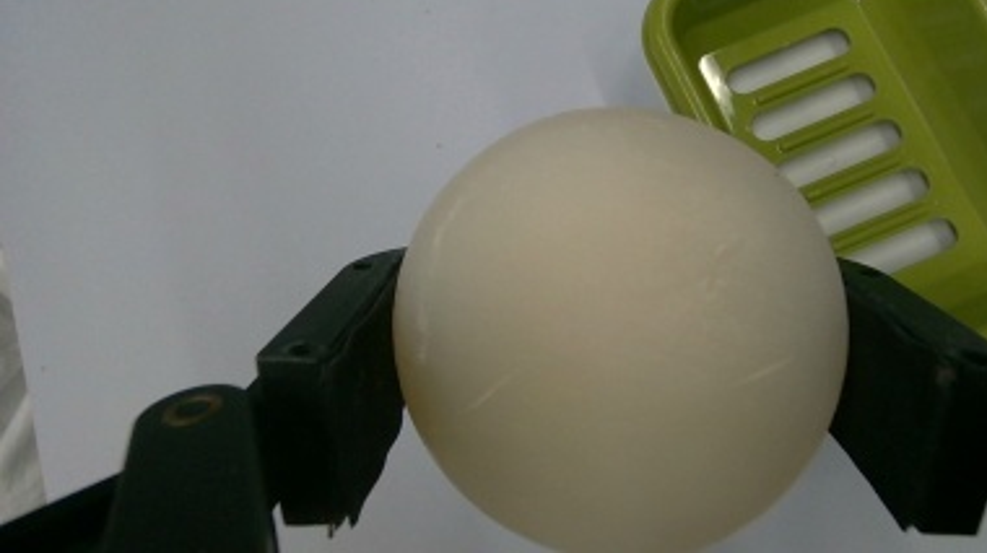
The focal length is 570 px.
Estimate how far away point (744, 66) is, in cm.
18.3
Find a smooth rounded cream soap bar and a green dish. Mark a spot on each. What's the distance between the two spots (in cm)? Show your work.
Smooth rounded cream soap bar: pixel (622, 331), depth ≈ 7.5 cm
Green dish: pixel (915, 92), depth ≈ 17.5 cm
Difference across the image ≈ 12.0 cm
Depth difference = 17.5 - 7.5 = 10.0 cm
Distance = √(difference across the image² + depth difference²) = √(12.0² + 10.0²) = 15.6 cm
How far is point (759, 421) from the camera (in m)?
0.077
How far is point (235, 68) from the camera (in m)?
0.208
